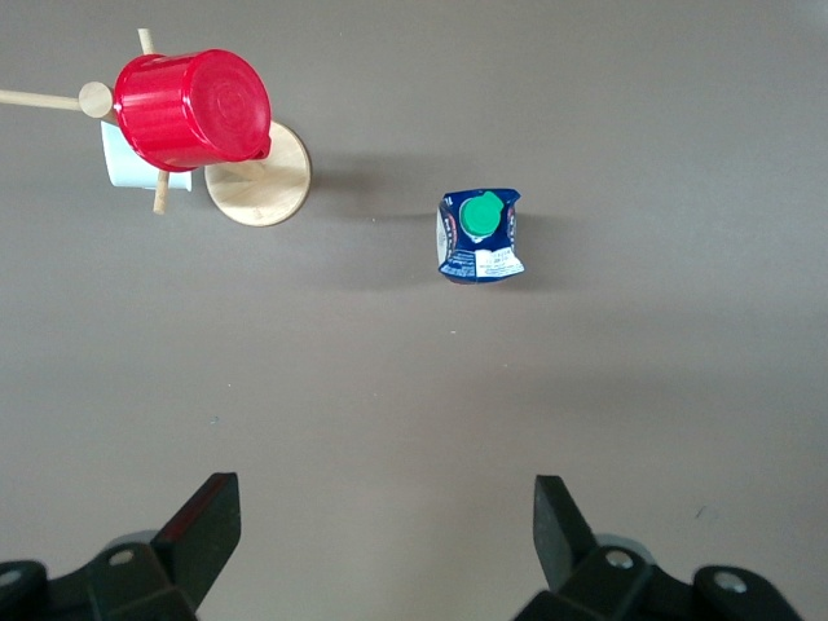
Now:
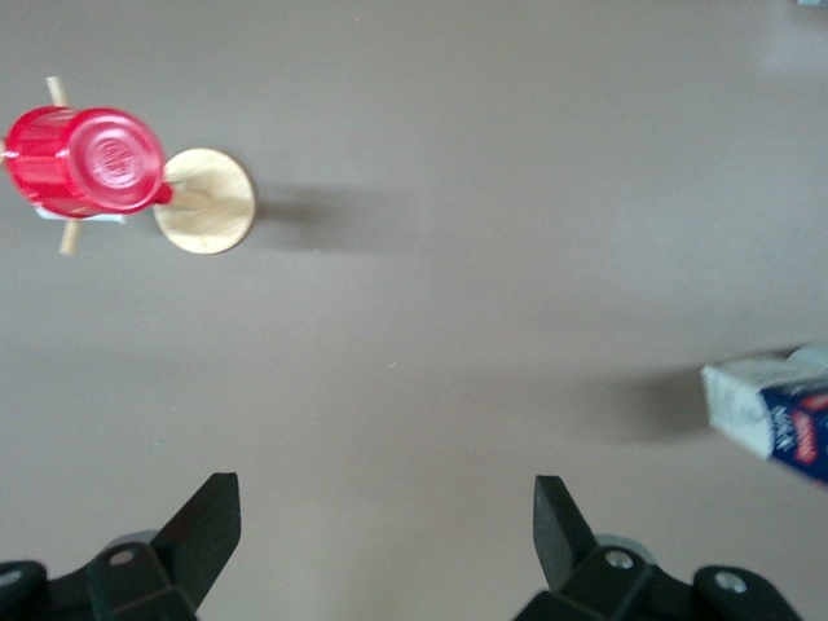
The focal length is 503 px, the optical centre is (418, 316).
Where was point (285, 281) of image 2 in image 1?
[342, 251]
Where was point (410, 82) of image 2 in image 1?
[467, 46]
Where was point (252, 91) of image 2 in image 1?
[306, 58]
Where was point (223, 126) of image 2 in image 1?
[276, 94]
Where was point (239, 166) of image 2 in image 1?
[295, 135]
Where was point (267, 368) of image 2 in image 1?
[324, 340]
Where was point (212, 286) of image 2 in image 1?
[267, 259]
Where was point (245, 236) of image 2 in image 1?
[300, 206]
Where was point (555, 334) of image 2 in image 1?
[615, 297]
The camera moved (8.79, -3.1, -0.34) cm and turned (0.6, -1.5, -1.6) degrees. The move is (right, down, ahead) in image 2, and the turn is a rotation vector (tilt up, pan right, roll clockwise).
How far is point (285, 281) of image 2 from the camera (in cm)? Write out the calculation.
Match in image 1: (342, 251)
Lens distortion: small
Without the rotation = (342, 251) rotated by (-0.6, 1.5, 1.6) degrees = (357, 255)
Parallax in x = 357 - 285 = 72 px
Pixels from centre = 357 - 418 = -61 px
Depth = (focal length × move right - pixels from centre × move ahead) / parallax = (503 × 8.79 - (-61) × (-0.34)) / 72 = (4421.37 - 20.74) / 72 = 4400.63 / 72 = 61.1 cm
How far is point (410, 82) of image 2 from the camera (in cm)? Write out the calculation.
Match in image 1: (467, 46)
Lens distortion: small
Without the rotation = (467, 46) rotated by (-0.6, 1.5, 1.6) degrees = (487, 54)
Parallax in x = 487 - 410 = 77 px
Pixels from centre = 487 - 418 = 69 px
Depth = (focal length × move right - pixels from centre × move ahead) / parallax = (503 × 8.79 - 69 × (-0.34)) / 77 = (4421.37 - (-23.46)) / 77 = 4444.83 / 77 = 57.7 cm
